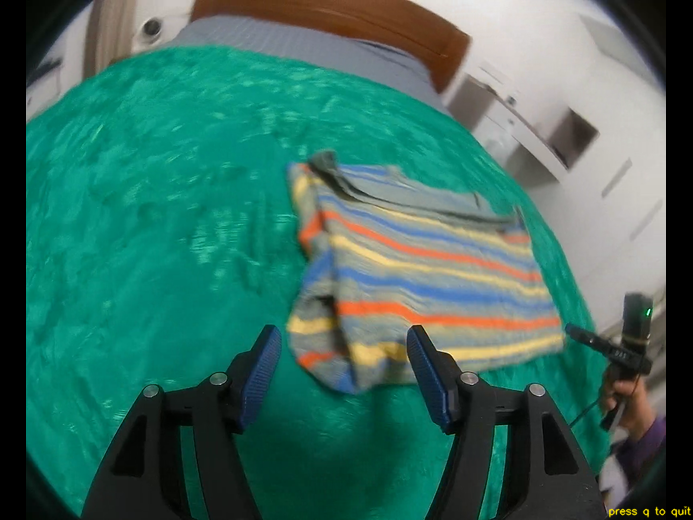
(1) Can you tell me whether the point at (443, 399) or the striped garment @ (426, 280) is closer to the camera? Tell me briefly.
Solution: I'd say the point at (443, 399).
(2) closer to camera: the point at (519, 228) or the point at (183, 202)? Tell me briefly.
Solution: Closer: the point at (183, 202)
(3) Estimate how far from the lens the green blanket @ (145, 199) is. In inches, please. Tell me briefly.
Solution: Approximately 5.9 inches.
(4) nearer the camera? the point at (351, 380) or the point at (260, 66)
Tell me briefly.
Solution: Looks like the point at (351, 380).
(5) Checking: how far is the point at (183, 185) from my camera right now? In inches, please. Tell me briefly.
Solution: 6.8 inches, roughly.
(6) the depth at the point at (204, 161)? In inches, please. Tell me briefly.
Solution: Roughly 7.8 inches.
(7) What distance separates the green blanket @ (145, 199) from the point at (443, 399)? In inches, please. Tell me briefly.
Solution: Best guess: 9.1 inches.
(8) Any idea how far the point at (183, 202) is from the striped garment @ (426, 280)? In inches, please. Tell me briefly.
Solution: ~8.2 inches
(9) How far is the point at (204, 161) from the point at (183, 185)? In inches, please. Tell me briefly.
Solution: Best guess: 1.6 inches.
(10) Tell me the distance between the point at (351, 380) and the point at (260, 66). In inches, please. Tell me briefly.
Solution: ~27.8 inches
